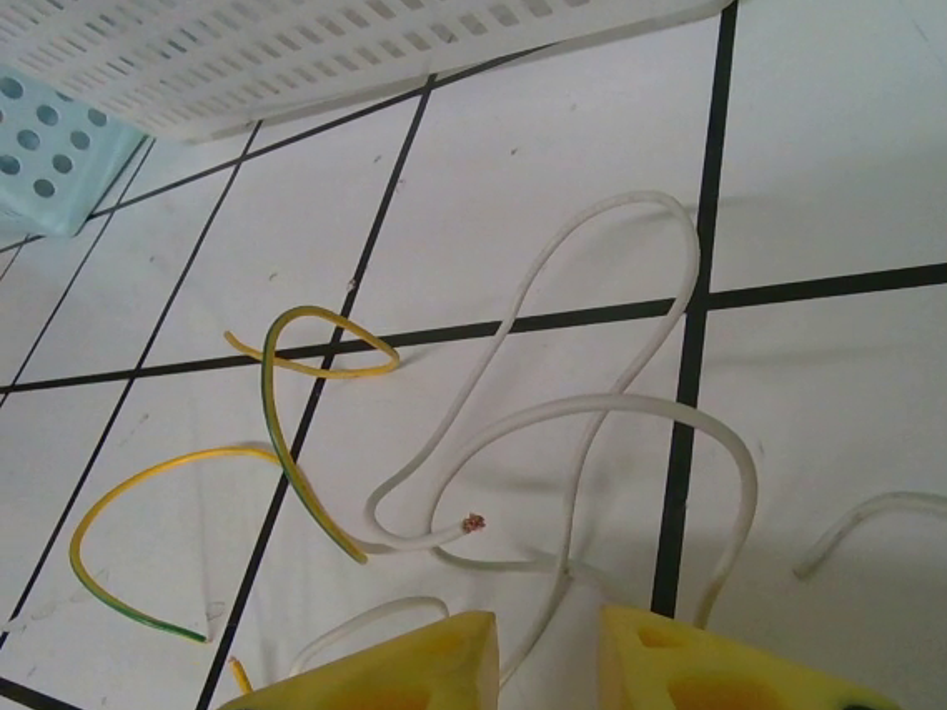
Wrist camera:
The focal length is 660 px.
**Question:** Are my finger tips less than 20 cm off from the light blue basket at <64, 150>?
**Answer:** No

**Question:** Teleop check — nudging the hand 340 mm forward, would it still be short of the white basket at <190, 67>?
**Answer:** No

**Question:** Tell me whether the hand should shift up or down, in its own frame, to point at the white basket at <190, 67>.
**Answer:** up

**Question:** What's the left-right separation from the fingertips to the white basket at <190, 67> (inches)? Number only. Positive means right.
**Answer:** -4.8

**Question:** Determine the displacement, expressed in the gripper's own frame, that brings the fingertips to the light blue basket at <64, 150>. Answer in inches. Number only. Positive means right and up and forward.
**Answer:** [-9.0, 1.6, 10.5]

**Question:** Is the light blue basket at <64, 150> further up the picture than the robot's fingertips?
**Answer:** Yes

